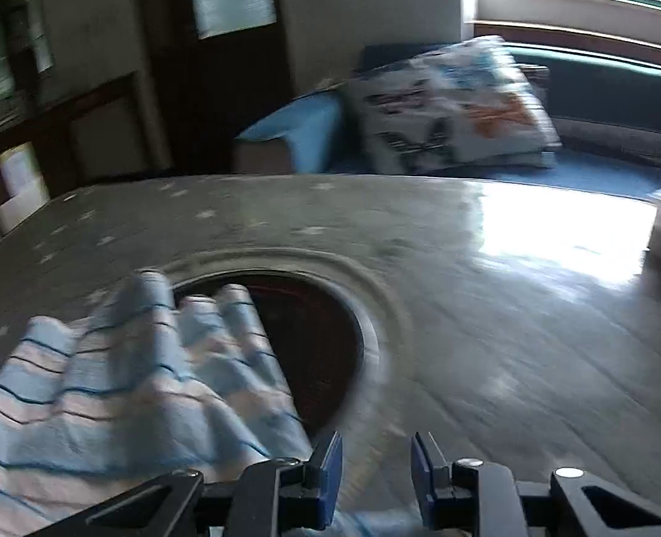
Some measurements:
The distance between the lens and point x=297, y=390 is 28.1 cm.
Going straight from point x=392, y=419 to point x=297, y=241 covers 23.3 cm.
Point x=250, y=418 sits 25.2 cm from the camera.
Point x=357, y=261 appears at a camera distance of 39.2 cm.
